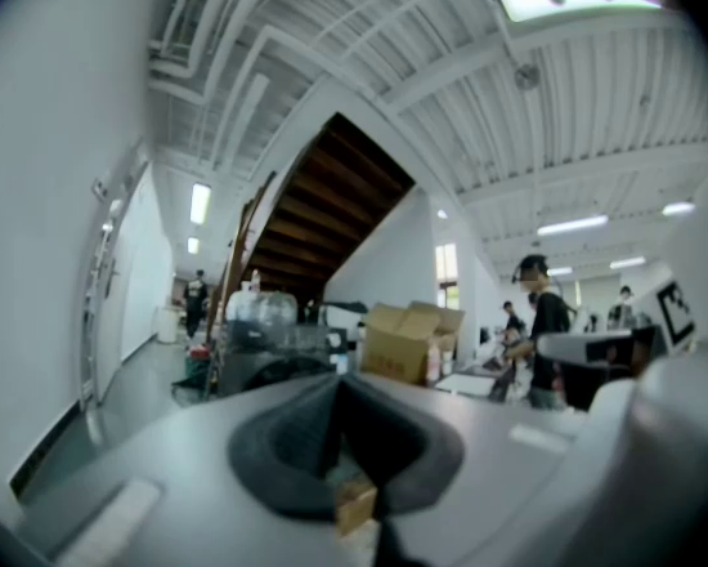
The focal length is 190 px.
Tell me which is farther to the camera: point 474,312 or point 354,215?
point 474,312

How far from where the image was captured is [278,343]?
750mm

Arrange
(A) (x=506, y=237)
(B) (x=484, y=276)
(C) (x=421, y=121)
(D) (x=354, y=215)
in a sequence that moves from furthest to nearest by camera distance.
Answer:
(B) (x=484, y=276) → (A) (x=506, y=237) → (D) (x=354, y=215) → (C) (x=421, y=121)

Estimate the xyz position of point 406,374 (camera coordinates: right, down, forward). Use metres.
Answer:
(0.353, 0.605, 1.218)

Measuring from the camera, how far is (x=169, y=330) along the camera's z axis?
3062 millimetres

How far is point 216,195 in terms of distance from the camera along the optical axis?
2182 mm

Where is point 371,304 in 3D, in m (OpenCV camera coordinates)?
(0.218, 0.266, 2.411)

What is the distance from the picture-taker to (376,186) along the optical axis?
2.065 m

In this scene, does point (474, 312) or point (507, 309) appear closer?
point (474, 312)

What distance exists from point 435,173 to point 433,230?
586mm

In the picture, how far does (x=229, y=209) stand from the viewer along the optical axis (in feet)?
8.519

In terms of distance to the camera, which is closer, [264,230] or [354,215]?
[264,230]

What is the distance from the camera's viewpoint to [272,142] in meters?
1.387

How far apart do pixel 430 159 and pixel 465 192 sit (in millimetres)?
1060

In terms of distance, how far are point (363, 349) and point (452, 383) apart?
0.698 meters

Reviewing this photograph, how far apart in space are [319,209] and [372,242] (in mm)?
828

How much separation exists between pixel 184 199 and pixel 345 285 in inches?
114.05

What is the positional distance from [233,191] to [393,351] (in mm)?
2671

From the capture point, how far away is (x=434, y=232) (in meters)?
1.980

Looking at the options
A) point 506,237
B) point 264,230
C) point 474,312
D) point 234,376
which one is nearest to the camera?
point 234,376

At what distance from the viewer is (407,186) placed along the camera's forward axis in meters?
2.088

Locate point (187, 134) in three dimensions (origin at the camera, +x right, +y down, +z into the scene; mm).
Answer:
(-1603, -1468, 1197)

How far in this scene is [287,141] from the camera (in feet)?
4.630
